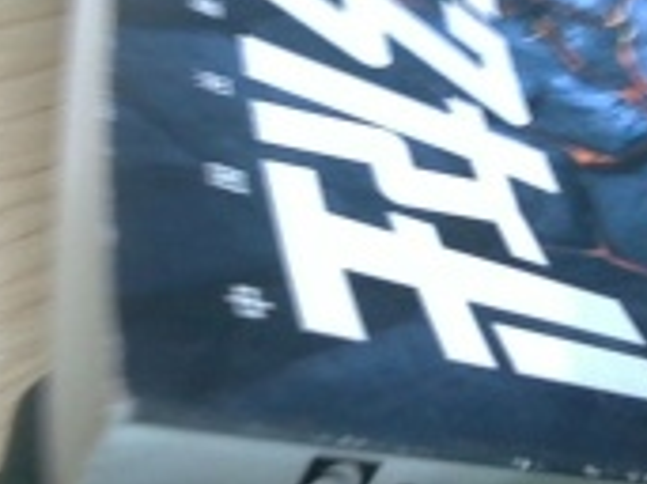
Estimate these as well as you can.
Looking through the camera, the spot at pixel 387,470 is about 6.9 cm away.
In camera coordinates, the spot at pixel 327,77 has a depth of 8.5 cm.
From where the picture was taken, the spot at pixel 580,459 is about 7.2 cm away.
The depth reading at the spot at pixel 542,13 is 12.1 cm.
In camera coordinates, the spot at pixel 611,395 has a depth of 7.9 cm.
